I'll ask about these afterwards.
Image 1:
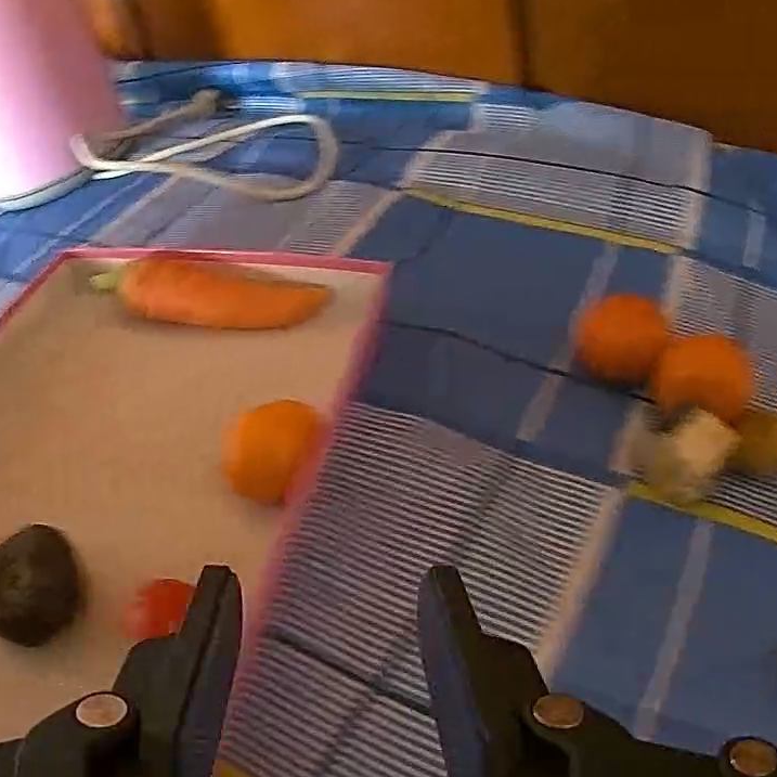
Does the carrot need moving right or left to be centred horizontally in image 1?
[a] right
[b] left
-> [a] right
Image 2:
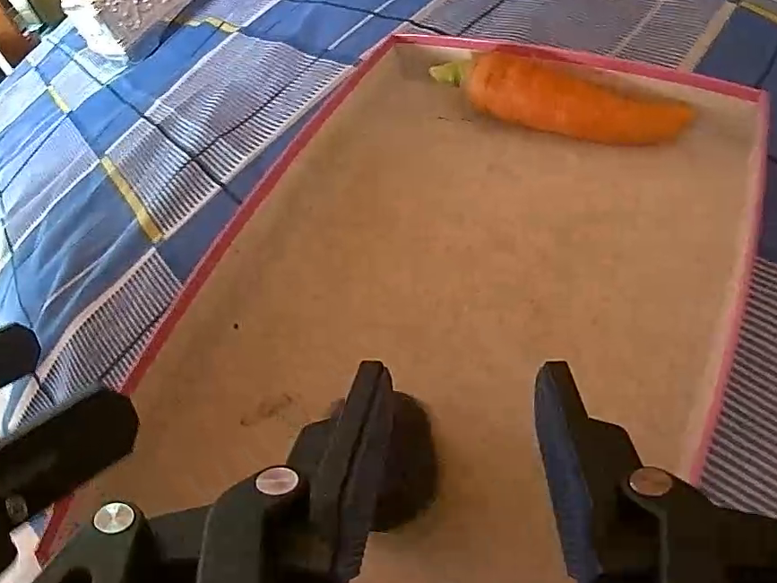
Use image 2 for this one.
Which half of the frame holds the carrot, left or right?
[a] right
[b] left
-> [a] right
